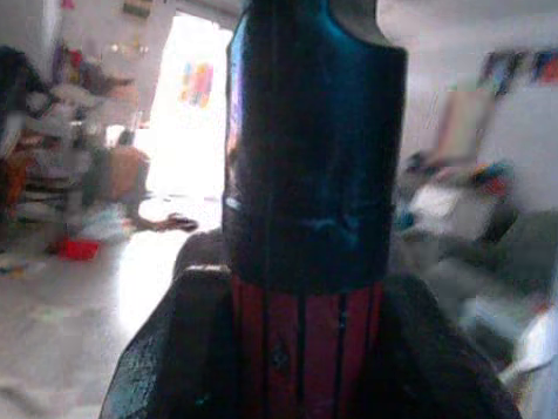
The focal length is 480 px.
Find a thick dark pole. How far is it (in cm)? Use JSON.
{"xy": [312, 231], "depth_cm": 5.8}
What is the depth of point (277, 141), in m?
0.057
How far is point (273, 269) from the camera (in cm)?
6.0
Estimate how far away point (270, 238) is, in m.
0.060
